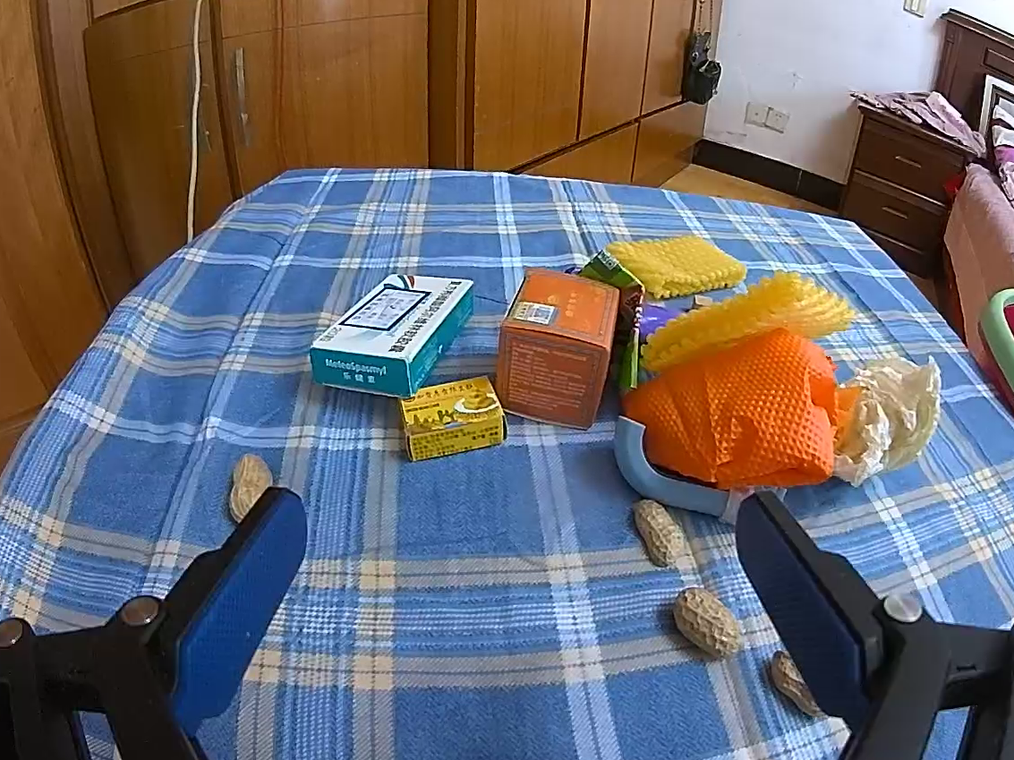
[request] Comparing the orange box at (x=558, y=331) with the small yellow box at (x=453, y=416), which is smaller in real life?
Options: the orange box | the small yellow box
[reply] the small yellow box
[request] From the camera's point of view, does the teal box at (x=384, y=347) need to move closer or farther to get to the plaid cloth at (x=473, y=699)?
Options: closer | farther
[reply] closer
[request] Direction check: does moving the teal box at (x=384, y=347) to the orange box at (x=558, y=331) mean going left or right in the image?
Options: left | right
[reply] right
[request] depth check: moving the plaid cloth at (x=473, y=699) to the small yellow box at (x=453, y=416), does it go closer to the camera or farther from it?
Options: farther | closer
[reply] farther
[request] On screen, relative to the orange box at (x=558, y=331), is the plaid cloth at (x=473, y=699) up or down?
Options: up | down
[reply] down
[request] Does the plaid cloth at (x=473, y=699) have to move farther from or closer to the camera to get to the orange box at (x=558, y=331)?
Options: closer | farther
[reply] farther
